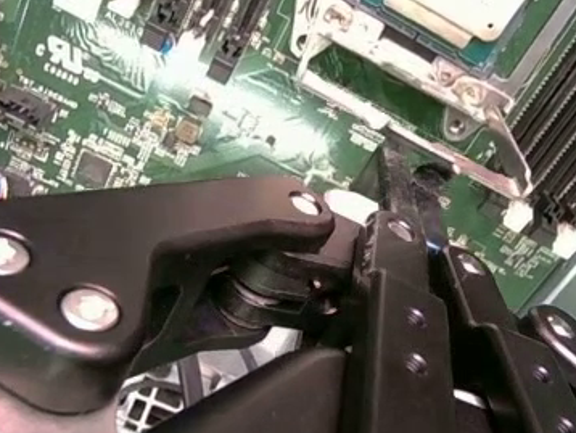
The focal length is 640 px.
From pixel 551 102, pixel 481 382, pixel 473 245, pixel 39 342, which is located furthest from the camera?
pixel 473 245

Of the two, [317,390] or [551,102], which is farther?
[551,102]

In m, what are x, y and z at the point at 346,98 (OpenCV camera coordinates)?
(0.019, -0.038, 0.206)

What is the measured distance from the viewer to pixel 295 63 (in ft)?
0.665

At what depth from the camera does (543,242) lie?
0.675 feet

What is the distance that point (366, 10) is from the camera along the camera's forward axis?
0.188 meters

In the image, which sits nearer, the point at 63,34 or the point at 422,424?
the point at 422,424

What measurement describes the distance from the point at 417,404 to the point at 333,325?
3.4 cm

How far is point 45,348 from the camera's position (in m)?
0.066

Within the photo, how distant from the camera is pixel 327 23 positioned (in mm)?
189

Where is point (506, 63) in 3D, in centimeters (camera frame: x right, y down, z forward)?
(6.8, -4.8, 19.4)

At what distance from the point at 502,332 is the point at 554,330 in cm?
2.3

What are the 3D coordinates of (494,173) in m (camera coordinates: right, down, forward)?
(0.069, -0.015, 0.208)

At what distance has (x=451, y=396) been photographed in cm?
8.0

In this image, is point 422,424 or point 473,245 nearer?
point 422,424

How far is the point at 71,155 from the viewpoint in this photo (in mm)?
226

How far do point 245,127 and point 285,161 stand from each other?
0.69 inches

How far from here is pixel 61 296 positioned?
2.82 inches

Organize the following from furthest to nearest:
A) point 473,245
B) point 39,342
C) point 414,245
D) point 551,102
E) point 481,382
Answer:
1. point 473,245
2. point 551,102
3. point 414,245
4. point 481,382
5. point 39,342

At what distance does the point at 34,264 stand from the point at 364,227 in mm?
69

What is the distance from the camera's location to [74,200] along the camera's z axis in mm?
88

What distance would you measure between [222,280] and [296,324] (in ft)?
0.053

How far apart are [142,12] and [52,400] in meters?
0.143
